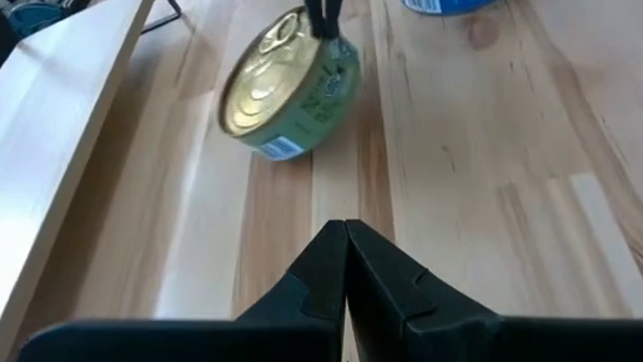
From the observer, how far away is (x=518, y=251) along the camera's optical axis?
0.169 meters

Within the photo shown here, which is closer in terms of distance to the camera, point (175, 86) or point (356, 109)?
point (356, 109)

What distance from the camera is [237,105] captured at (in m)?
0.224

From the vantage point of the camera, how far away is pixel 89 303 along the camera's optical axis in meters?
0.249

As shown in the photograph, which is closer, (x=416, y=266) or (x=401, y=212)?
(x=416, y=266)

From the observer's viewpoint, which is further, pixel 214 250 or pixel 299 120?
pixel 214 250

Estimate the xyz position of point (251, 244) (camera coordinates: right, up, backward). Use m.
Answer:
(-0.039, -0.035, -0.225)

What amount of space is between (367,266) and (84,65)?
14.09 inches

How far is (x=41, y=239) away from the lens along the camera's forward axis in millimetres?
234

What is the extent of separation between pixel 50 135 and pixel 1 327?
0.484 ft

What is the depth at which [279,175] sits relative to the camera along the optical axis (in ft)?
0.801

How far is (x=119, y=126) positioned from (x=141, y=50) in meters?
0.111

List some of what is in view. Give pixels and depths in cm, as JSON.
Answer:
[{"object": "gold-lidded tin", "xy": [282, 89], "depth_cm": 20.3}]

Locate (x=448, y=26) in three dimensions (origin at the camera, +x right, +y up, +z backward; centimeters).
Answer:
(8.0, 9.8, -25.5)

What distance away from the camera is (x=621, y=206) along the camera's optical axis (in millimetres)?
163

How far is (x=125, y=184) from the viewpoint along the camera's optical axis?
0.300 meters

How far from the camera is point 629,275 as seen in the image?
15.0cm

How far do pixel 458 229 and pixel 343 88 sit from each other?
0.296ft
